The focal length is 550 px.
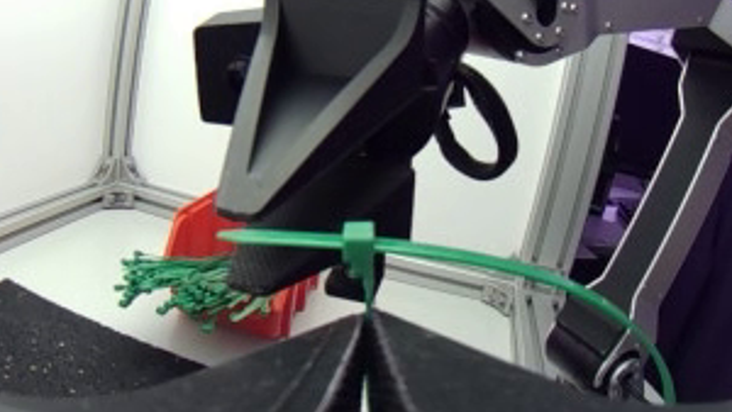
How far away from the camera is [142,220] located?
85.7cm

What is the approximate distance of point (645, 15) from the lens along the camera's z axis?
30.5 cm

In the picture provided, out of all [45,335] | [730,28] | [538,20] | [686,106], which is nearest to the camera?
[538,20]

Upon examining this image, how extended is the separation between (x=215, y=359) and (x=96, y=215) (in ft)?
1.436

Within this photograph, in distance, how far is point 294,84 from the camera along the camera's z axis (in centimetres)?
15.9

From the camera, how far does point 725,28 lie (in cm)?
34.2

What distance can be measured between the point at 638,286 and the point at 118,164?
82.0cm

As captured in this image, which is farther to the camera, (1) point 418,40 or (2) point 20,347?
(2) point 20,347

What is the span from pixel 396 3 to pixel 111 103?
2.769ft

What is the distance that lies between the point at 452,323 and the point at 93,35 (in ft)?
2.310

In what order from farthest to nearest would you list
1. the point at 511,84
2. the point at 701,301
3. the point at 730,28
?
the point at 701,301
the point at 511,84
the point at 730,28

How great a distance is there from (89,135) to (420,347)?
90.9 centimetres

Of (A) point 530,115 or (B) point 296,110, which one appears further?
(A) point 530,115

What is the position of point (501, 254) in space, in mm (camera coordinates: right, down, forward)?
(209, 77, 837)

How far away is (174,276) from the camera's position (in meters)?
0.495

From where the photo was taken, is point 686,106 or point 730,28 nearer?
point 730,28

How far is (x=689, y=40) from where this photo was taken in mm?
378

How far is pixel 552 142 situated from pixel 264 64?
26.43 inches

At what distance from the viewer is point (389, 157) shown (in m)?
0.184

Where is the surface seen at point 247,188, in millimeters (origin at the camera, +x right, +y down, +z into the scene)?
(-27, -4, 125)

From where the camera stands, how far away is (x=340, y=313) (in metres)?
0.696

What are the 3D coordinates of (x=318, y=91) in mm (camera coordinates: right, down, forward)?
(-14, -33, 158)

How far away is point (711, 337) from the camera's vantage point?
82.6 cm
